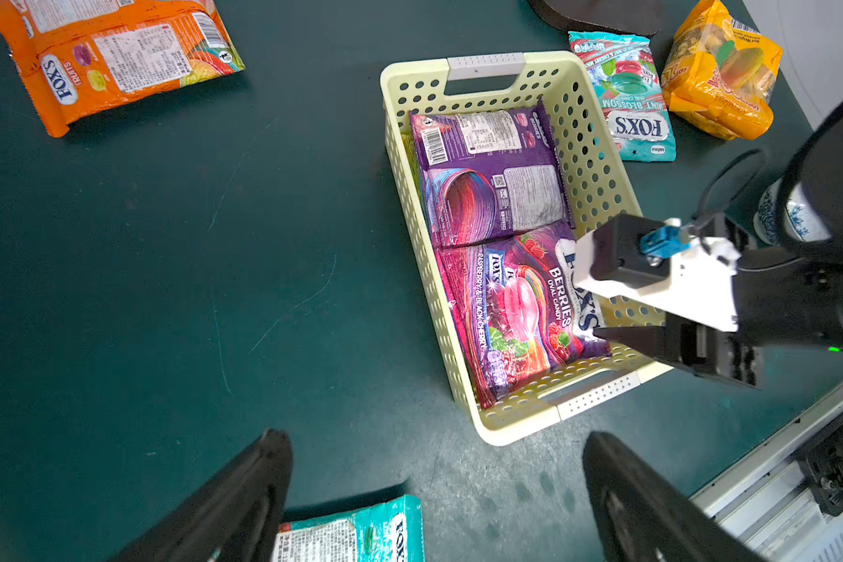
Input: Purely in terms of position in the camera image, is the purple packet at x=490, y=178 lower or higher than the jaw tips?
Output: higher
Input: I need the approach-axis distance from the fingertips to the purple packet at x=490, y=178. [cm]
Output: 24.4 centimetres
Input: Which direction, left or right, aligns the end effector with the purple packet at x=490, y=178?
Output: right
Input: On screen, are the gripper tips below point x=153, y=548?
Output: no
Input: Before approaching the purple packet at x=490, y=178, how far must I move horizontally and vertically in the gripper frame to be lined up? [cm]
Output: right 5.0 centimetres, up 2.6 centimetres
